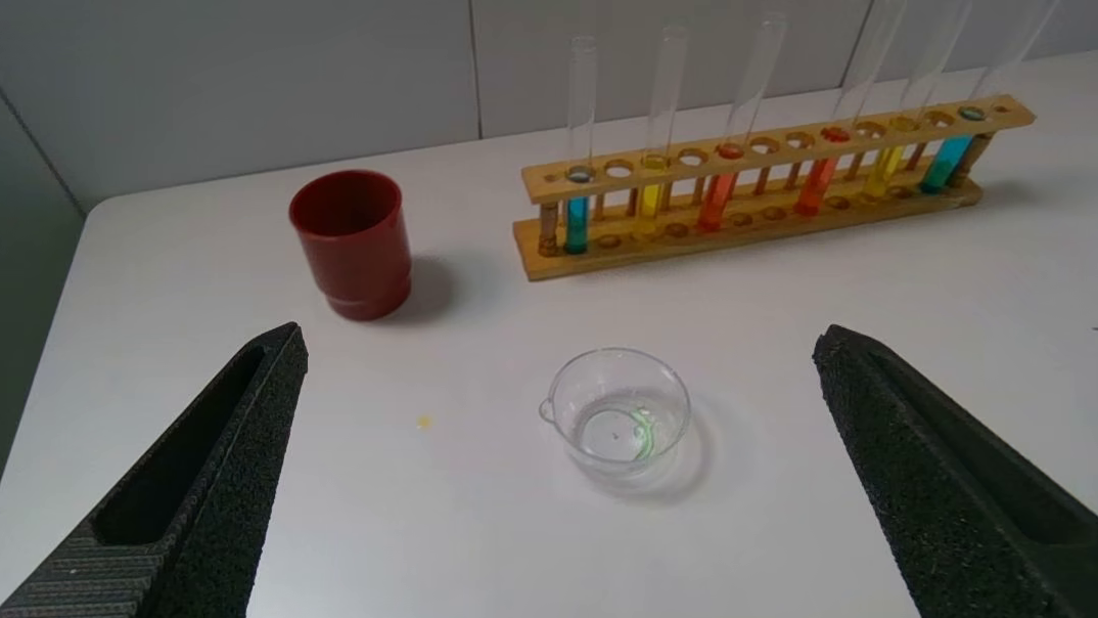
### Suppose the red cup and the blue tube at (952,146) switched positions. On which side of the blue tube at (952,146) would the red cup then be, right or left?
right

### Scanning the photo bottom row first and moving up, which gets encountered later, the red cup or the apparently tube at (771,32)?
the apparently tube

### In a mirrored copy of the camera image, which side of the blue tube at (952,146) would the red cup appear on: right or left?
right

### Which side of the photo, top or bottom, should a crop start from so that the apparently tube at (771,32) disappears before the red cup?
top

